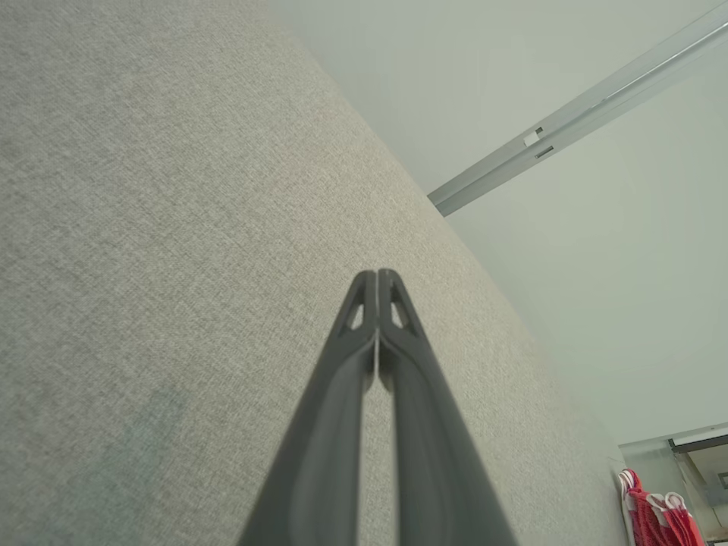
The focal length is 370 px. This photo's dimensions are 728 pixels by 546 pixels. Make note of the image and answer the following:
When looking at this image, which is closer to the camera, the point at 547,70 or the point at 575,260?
the point at 547,70

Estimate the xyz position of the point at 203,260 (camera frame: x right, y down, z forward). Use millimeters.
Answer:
(-76, -6, 176)

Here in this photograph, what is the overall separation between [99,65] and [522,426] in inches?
15.94

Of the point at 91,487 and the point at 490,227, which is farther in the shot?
the point at 490,227

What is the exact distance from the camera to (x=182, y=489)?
137 millimetres

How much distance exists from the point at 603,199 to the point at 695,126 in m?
0.181

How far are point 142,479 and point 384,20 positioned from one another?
2.296 ft

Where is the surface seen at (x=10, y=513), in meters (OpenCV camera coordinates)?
(-0.103, 0.071, 0.104)

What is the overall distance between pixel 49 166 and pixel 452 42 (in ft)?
2.091

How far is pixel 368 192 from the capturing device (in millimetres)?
321

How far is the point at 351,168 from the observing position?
318 mm

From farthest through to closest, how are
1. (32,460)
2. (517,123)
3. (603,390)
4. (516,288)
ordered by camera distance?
1. (603,390)
2. (516,288)
3. (517,123)
4. (32,460)

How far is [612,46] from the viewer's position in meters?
0.551

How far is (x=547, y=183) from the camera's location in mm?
718

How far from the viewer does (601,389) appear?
0.997 metres

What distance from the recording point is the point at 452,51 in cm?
61.0

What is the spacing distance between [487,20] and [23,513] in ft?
2.401

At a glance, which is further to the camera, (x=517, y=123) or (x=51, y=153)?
(x=517, y=123)

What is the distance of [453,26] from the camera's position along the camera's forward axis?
0.588 m

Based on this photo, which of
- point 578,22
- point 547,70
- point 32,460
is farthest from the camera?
point 547,70

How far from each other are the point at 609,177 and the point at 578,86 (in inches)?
7.44

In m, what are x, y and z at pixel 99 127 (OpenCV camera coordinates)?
(-0.121, -0.067, 0.165)

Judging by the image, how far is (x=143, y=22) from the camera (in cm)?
21.4
